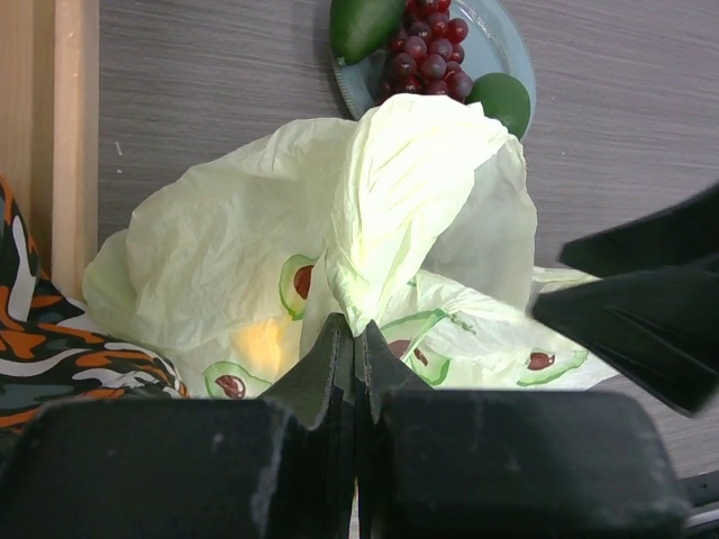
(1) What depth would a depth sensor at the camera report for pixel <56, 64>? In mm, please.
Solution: 278
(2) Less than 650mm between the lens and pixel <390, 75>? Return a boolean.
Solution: True
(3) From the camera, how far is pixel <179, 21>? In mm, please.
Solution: 358
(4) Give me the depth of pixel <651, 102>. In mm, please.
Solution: 546
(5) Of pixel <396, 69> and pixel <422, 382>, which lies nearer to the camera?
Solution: pixel <422, 382>
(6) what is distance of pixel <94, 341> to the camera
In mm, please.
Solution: 249
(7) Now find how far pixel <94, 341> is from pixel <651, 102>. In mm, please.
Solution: 646
